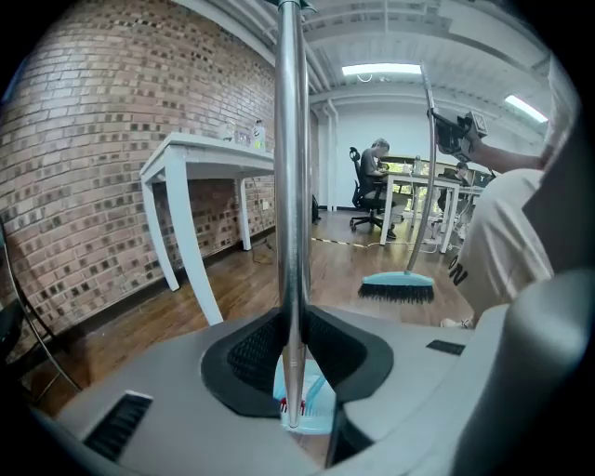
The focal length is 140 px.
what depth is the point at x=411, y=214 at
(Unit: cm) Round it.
275 cm
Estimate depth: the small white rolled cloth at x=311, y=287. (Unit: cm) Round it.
There isn't a small white rolled cloth in this view.
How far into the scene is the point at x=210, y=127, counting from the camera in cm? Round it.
84 cm
